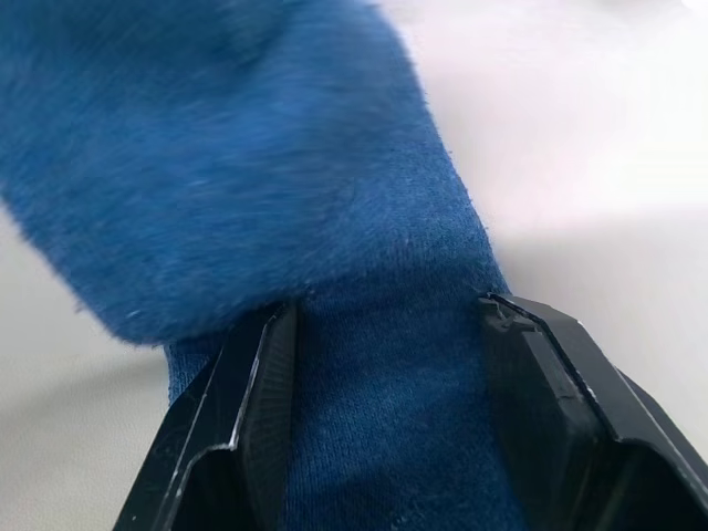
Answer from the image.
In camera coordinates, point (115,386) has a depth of 8.8 centimetres.
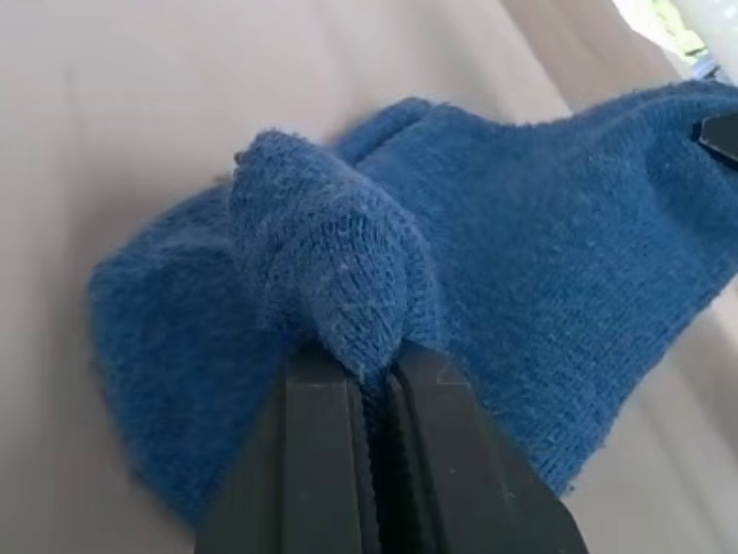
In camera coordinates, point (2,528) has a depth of 8.7 centimetres.
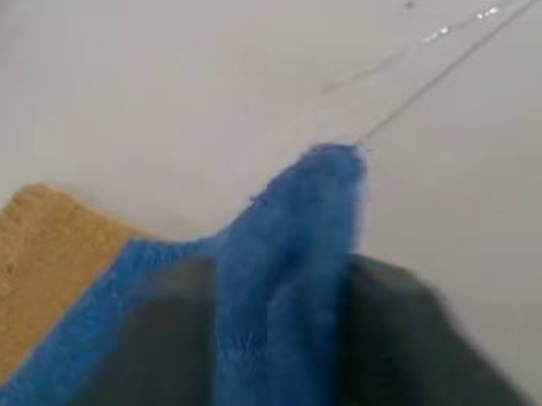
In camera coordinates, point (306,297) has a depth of 9.0 centimetres.
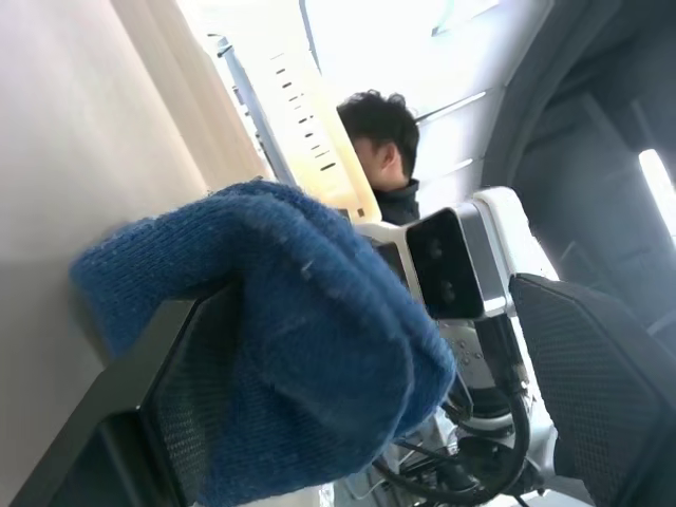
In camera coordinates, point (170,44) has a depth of 30.8 centimetres.
